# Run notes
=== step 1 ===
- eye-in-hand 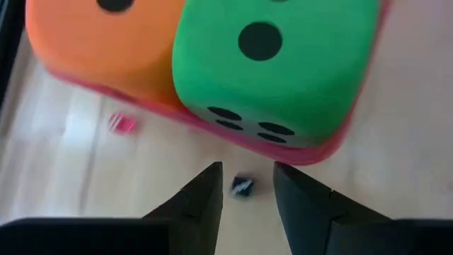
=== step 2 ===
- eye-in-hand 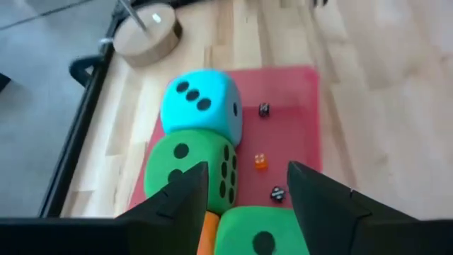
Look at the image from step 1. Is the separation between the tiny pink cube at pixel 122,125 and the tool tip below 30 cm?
Yes
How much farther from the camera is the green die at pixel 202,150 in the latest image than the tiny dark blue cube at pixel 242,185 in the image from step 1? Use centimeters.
6.0
